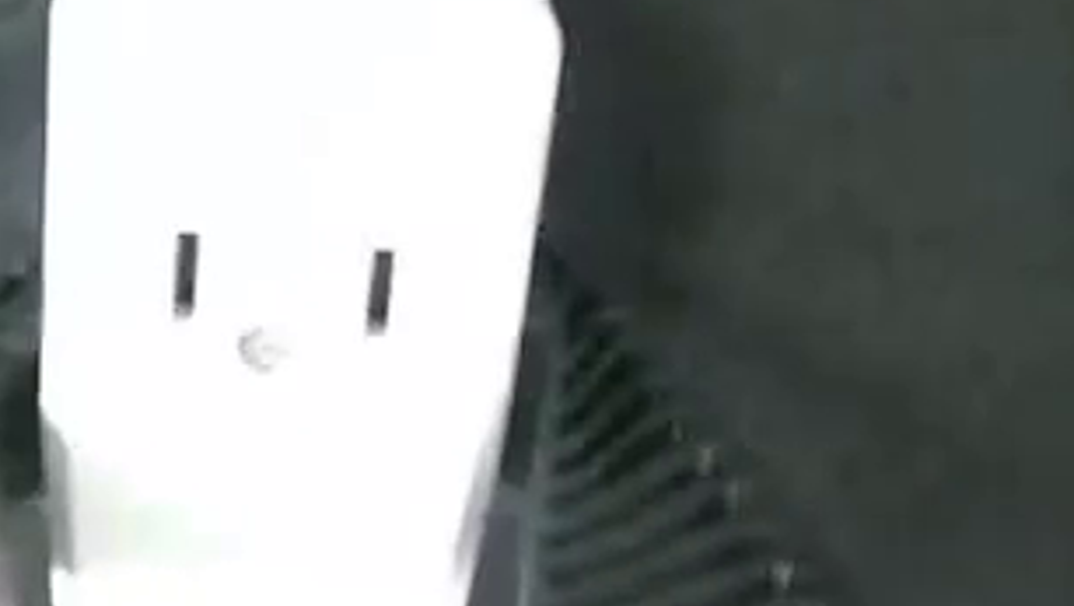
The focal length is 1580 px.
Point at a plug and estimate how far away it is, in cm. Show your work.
Location: (302, 103)
Opposite edges: (43, 305), (517, 346)
Apparent size = √((517 − 43)² + (346 − 305)²) = 476 px
True size ≈ 3.2 cm
Depth = focal length × true size ÷ apparent size = 1580 × 3.2 ÷ 476 = 10.6 cm
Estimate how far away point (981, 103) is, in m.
0.120
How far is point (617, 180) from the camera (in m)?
0.123
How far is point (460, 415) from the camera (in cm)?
10.8
